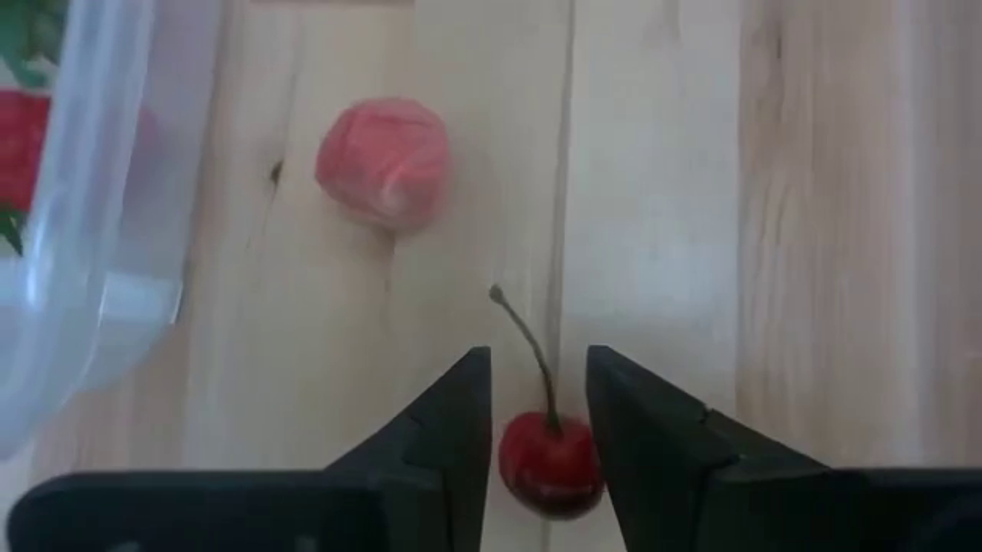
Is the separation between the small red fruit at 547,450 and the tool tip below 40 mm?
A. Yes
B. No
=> A
